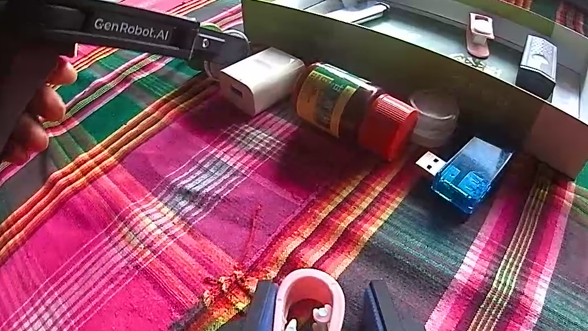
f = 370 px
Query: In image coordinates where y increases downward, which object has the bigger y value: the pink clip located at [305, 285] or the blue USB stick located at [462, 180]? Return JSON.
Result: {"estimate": "the pink clip"}
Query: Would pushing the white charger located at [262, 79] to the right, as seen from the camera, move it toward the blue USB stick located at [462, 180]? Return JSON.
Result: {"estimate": "yes"}
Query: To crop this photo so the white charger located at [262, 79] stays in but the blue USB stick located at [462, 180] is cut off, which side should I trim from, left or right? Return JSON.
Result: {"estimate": "right"}
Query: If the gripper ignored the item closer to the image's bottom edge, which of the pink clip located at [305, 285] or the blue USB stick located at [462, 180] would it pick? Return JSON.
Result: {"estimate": "the blue USB stick"}
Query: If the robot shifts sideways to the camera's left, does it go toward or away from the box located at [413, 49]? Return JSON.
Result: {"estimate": "away from"}
